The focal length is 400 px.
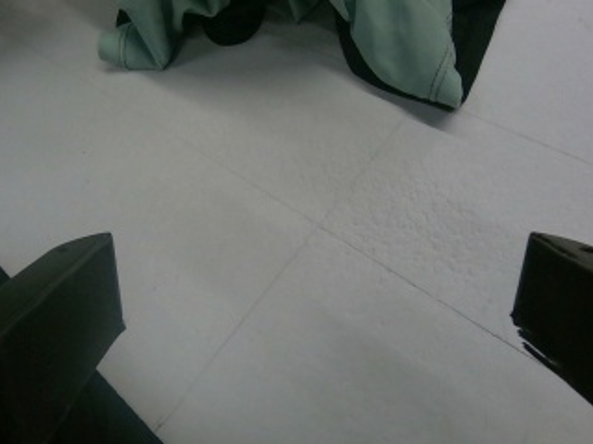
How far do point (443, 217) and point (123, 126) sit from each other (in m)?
0.181

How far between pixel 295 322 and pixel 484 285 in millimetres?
79

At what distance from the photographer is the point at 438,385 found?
15.2 cm

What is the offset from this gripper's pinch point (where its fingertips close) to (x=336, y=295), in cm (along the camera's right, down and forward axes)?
(1.3, 2.5, 5.9)

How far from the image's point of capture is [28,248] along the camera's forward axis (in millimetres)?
200

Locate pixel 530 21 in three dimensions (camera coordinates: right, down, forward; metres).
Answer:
(0.130, -0.112, 0.228)

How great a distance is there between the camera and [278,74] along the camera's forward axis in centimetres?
23.4

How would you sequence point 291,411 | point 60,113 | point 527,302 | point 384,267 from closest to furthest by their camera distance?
point 527,302
point 291,411
point 384,267
point 60,113

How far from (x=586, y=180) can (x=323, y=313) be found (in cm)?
13.1

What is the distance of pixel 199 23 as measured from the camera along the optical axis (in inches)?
10.35

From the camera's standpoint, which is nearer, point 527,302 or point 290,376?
point 527,302

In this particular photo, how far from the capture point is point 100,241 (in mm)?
86

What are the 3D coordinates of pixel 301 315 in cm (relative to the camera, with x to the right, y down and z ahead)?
(0.2, 3.9, 17.0)

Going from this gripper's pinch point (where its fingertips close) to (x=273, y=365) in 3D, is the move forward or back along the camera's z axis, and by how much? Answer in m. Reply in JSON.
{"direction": "forward", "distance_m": 0.049}

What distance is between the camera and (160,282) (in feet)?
0.604

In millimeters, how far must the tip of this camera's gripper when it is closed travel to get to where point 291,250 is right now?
72

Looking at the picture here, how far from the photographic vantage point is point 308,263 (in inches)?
7.09

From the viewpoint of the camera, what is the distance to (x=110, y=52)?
24.5 centimetres

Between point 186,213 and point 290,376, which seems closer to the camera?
point 290,376

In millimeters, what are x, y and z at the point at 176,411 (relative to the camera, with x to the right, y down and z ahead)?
(-48, 76, 158)

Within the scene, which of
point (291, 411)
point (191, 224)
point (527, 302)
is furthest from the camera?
point (191, 224)

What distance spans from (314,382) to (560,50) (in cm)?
21.1

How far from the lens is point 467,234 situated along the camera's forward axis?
0.178m

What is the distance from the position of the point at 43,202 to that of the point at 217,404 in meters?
0.146

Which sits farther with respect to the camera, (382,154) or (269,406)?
(382,154)

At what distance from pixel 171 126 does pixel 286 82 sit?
0.070 meters

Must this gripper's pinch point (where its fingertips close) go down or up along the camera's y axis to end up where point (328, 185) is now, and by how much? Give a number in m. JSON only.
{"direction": "up", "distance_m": 0.024}
